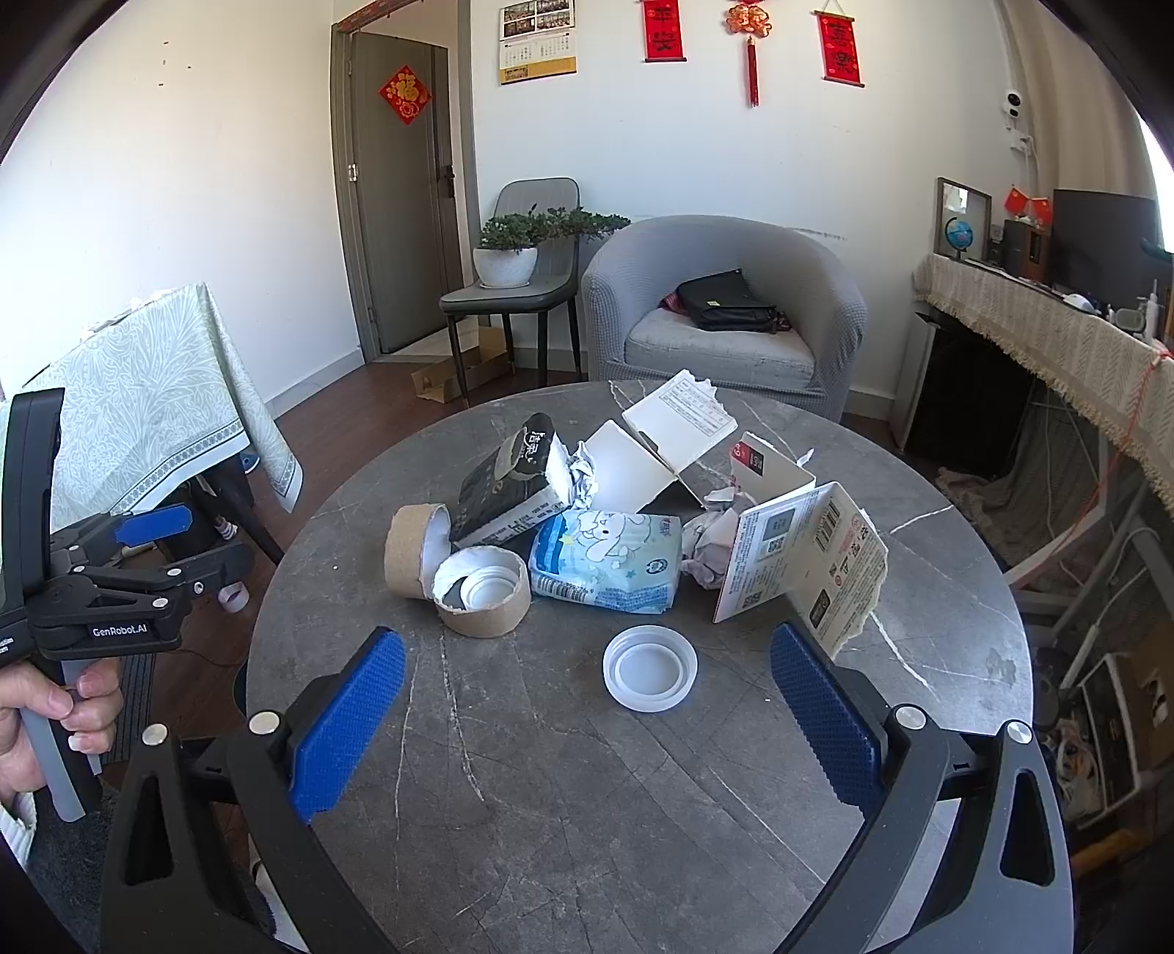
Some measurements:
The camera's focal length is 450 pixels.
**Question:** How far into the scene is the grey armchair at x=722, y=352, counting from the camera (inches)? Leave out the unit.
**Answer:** 40.2

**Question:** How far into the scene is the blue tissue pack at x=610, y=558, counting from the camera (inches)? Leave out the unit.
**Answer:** 9.1

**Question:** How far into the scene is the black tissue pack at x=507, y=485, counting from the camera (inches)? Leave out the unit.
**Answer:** 9.0

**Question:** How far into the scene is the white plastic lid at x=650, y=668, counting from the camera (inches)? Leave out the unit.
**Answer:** 7.3

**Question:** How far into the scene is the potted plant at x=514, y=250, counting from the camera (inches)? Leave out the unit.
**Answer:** 50.7

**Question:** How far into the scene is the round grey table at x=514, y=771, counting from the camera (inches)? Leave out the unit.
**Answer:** 6.0

